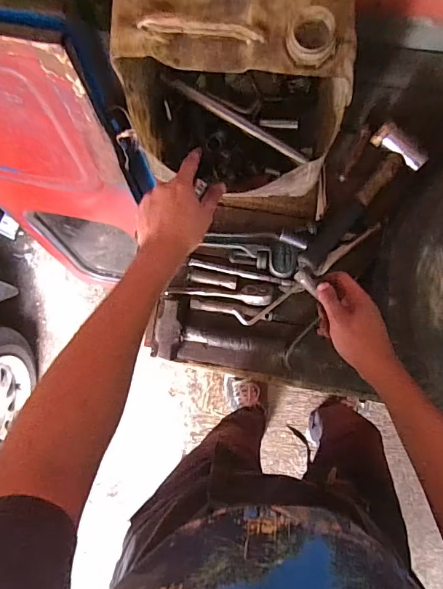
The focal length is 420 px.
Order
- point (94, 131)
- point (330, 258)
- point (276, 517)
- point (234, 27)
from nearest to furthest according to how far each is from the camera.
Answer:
1. point (276, 517)
2. point (234, 27)
3. point (94, 131)
4. point (330, 258)

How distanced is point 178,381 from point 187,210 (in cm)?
107.3

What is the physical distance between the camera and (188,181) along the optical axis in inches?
20.34

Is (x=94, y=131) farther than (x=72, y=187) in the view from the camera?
No

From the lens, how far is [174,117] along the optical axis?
0.709 metres

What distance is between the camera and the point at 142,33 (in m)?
0.485

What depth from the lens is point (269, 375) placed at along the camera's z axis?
0.765m

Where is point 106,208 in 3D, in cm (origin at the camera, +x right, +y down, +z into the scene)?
(-38.5, -28.8, 142.2)

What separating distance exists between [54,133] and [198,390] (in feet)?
3.229

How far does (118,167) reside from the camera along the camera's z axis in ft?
2.206

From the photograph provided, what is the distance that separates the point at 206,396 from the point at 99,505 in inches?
23.44

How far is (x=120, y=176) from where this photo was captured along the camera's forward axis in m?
0.695

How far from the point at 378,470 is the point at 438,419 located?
43.4 centimetres

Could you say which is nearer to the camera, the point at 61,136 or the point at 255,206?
the point at 61,136

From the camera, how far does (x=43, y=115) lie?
599 mm

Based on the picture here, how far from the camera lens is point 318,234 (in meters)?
0.709

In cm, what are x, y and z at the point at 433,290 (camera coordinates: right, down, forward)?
(30.7, -0.5, 61.4)

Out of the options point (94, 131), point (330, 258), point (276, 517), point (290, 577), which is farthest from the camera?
point (330, 258)

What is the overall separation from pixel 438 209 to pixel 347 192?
0.177m

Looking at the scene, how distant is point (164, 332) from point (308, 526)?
0.425m

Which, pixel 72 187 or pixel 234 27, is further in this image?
pixel 72 187

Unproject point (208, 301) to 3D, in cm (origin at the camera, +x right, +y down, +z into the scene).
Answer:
(-2.3, 1.2, 75.8)

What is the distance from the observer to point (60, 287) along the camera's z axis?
5.256 ft
